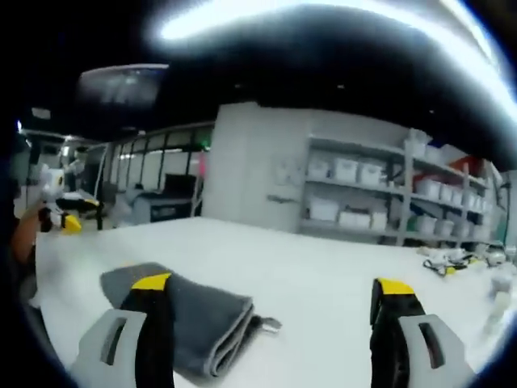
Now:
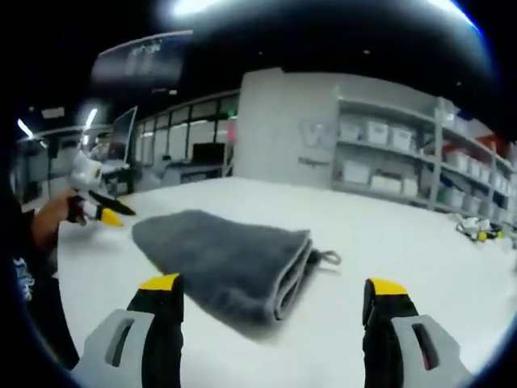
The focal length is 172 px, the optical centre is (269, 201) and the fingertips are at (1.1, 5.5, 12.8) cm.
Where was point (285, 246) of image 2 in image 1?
[227, 312]
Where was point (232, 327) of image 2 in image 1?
[183, 376]
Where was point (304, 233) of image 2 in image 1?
[247, 299]
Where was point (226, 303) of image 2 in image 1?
[174, 358]
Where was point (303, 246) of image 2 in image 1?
[244, 312]
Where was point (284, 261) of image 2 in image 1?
[225, 327]
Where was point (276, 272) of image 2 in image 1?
[216, 337]
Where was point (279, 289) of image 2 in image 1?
[215, 354]
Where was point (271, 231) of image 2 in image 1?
[217, 294]
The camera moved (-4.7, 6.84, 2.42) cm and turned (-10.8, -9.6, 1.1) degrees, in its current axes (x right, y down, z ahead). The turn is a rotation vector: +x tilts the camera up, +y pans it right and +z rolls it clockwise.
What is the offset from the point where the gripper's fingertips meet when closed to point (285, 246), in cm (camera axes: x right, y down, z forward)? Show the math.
Same point in image 1: (227, 312)
Lens distortion: too large to triangulate
Depth ≈ 25.1 cm
Right of the camera ≈ 2.5 cm
Down from the camera ≈ 6.8 cm
Offset = (right, down, depth) - fingertips = (2.5, 6.8, 25.1) - (1.1, 5.5, 12.8) = (1.4, 1.3, 12.3) cm
Between the fingers? no
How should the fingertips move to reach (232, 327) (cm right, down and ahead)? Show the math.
Same point in image 1: (183, 376)
Lens distortion: too large to triangulate
Depth ≈ 14.5 cm
Right of the camera ≈ -4.0 cm
Down from the camera ≈ 13.5 cm
Offset = (right, down, depth) - fingertips = (-4.0, 13.5, 14.5) - (1.1, 5.5, 12.8) = (-5.1, 8.0, 1.7) cm
Between the fingers? no
